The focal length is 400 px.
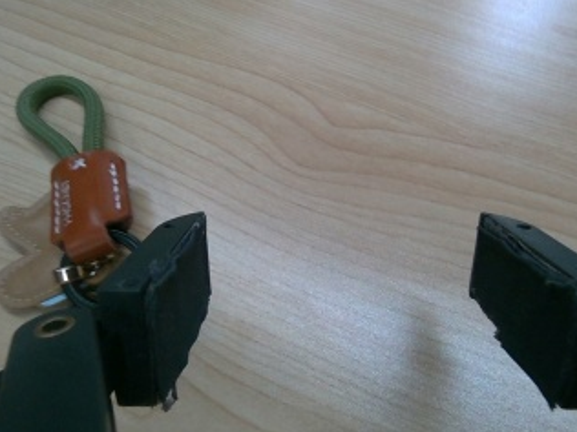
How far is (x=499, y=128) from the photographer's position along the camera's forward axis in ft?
0.53

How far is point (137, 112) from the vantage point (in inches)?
6.89

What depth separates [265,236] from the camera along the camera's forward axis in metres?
0.14

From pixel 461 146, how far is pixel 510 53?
0.07m

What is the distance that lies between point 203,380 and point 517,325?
0.09 meters

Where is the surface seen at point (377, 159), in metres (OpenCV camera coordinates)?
(0.035, -0.022, 0.155)

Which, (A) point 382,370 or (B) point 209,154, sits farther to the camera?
(B) point 209,154

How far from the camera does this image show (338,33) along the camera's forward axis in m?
0.19

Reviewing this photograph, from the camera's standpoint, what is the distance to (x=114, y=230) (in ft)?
0.42

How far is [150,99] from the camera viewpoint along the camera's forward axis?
17.9 cm

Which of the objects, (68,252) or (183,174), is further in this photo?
(183,174)

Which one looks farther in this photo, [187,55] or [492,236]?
[187,55]

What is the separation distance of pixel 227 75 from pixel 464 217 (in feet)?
0.40

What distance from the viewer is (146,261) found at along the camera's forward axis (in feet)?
0.24

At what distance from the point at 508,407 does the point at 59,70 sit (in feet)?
0.74

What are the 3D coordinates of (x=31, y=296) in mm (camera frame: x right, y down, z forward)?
(-82, 26, 130)

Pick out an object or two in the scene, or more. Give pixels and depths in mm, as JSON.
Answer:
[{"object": "keychain", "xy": [86, 190], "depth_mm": 131}]

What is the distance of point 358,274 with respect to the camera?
0.13 m
